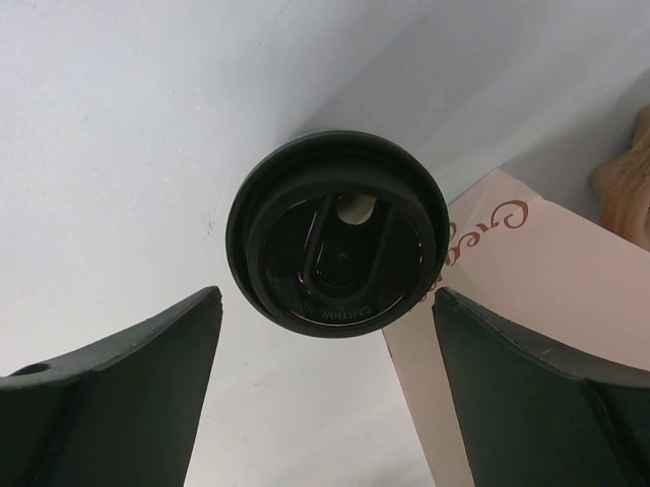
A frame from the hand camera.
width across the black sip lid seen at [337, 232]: 0.08 m
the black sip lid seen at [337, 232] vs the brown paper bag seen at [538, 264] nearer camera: the black sip lid
